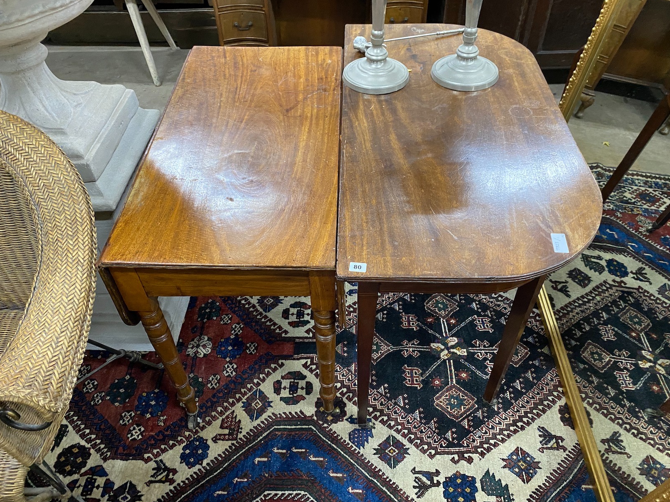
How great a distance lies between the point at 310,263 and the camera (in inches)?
33.8

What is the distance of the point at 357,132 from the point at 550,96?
51 centimetres

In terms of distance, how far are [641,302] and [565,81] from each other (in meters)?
1.66

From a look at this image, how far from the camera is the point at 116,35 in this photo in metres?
3.16

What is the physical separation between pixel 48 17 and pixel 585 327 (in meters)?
1.76

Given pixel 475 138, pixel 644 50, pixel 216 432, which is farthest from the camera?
pixel 644 50

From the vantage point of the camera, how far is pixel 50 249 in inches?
33.9

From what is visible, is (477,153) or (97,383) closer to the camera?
(477,153)

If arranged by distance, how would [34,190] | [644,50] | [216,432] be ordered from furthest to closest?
1. [644,50]
2. [216,432]
3. [34,190]

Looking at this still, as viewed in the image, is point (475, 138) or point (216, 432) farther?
point (216, 432)

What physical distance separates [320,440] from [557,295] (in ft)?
3.23

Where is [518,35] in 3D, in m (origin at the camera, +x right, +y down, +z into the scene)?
(0.98, -1.15, 2.46)

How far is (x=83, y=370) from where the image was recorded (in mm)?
1527

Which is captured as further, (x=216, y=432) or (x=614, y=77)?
(x=614, y=77)

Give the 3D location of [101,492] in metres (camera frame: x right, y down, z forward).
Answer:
(-0.63, 0.66, 1.25)

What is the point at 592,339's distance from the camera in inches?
59.5

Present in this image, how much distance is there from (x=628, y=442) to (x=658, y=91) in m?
2.13

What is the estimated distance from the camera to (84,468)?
1.29 meters

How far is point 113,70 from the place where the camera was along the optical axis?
2934 millimetres

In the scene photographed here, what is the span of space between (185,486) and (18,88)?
116cm

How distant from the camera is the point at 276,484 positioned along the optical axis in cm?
125

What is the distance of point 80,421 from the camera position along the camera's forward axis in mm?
1386

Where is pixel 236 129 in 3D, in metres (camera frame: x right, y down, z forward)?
(-0.24, -0.30, 1.13)
